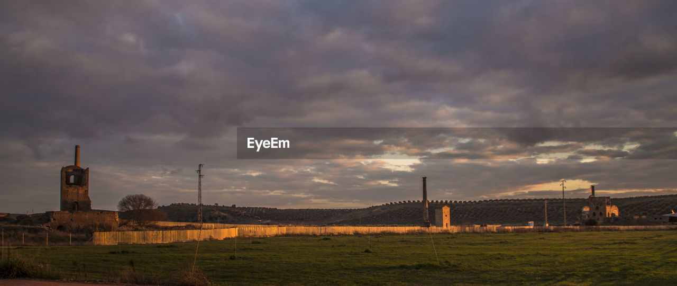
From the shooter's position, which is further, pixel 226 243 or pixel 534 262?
pixel 226 243

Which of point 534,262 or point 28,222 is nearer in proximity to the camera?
point 534,262

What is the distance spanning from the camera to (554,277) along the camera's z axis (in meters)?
19.4

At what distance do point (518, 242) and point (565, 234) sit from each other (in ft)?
67.1

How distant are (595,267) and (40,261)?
2671 centimetres

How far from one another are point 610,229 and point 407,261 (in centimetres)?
6273

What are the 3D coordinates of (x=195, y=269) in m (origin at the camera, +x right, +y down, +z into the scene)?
(-6.18, 5.46, 21.38)

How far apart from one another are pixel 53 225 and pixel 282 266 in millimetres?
44480

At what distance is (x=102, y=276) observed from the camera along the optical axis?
64.1 feet

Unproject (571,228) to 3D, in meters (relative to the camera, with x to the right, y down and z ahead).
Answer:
(35.45, 12.91, 75.06)

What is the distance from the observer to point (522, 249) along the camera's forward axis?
3456cm

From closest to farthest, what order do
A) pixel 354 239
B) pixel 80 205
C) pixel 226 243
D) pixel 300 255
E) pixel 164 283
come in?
1. pixel 164 283
2. pixel 300 255
3. pixel 226 243
4. pixel 354 239
5. pixel 80 205

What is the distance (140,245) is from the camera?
40531 millimetres

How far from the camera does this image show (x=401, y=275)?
20.5 meters

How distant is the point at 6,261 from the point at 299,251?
1957 centimetres

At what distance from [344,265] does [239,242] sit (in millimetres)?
22215

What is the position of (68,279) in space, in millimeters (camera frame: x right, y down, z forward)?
(-9218, 4668, 16844)

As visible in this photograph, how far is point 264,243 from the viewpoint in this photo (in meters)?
43.2

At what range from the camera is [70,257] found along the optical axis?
28.2m

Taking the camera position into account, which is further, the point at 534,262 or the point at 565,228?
the point at 565,228

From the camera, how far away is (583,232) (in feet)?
225

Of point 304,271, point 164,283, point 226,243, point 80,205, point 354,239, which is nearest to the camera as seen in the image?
point 164,283

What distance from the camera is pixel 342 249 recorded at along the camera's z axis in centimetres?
3544
